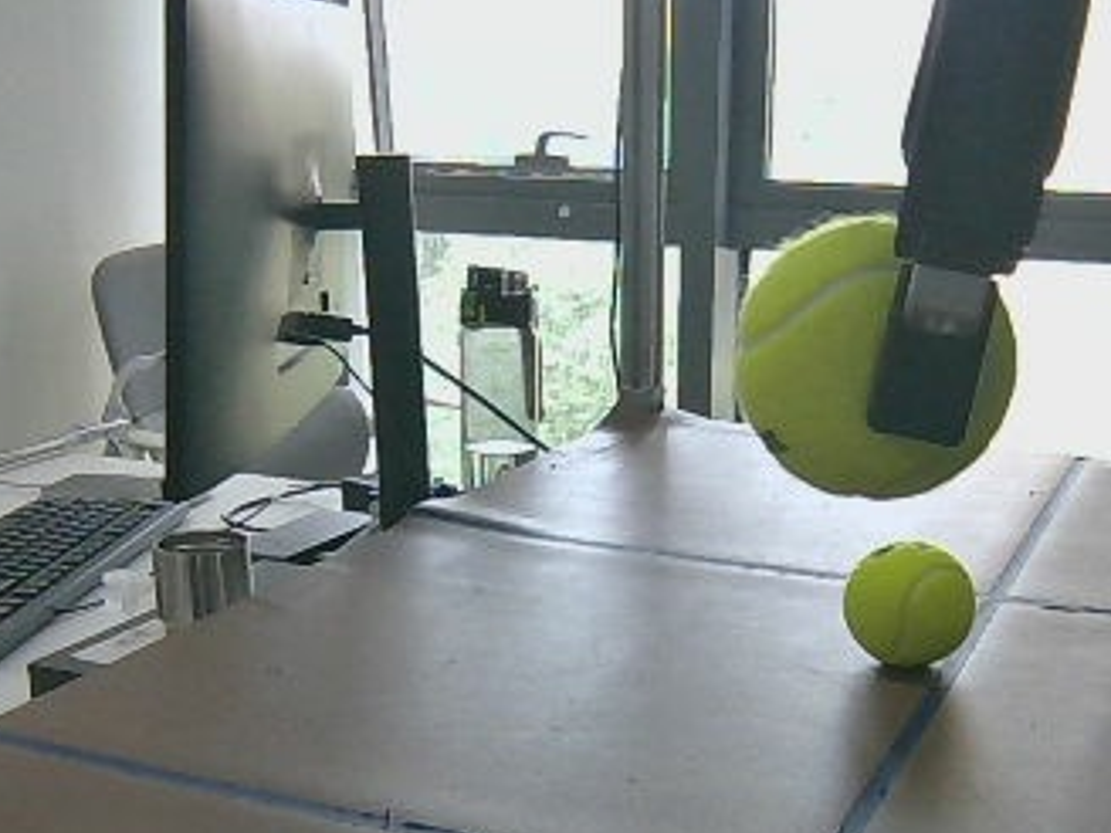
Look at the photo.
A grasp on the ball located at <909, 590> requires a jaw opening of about 6.5 centimetres.
